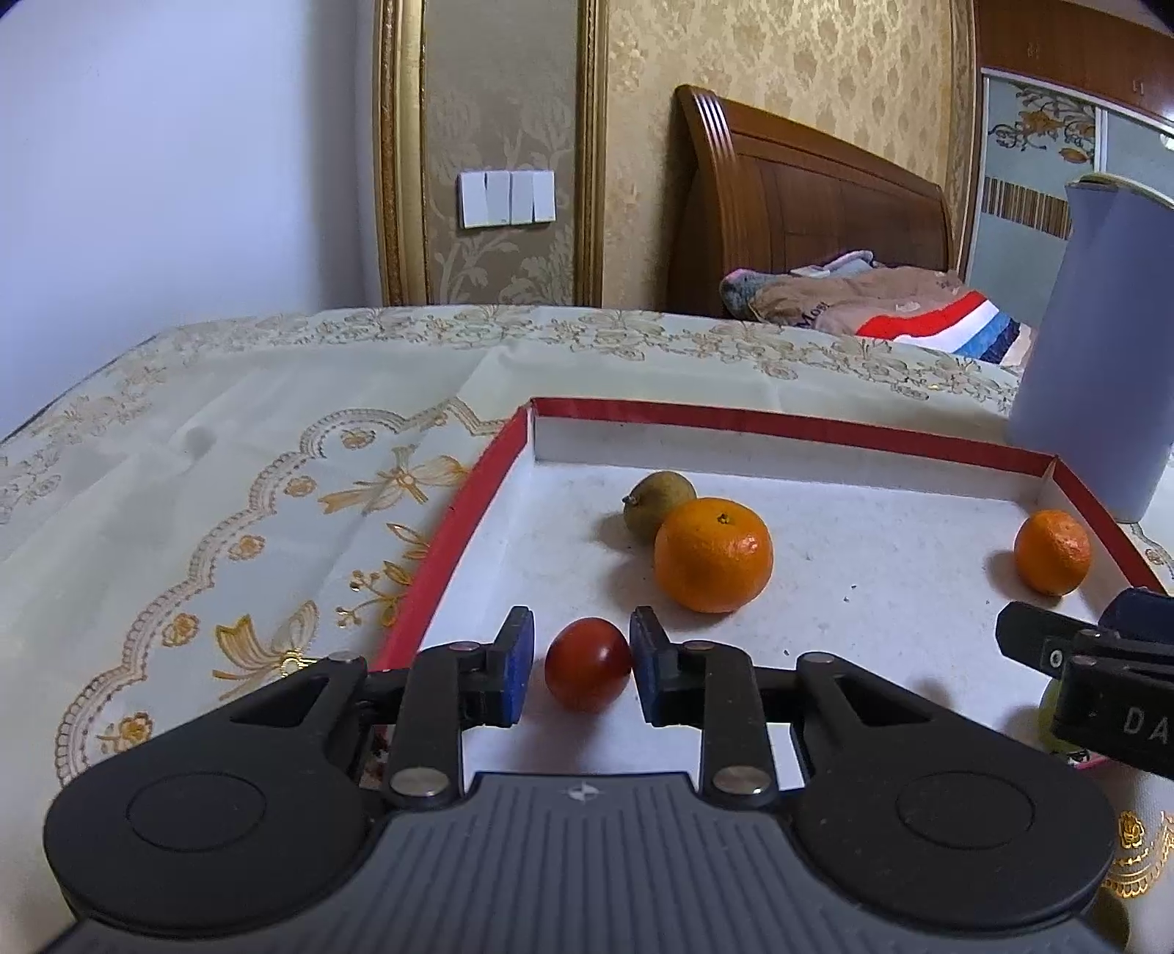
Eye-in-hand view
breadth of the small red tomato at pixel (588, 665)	26 millimetres.
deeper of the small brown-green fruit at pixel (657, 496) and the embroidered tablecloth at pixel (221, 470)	The embroidered tablecloth.
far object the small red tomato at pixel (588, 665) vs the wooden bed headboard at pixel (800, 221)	The wooden bed headboard.
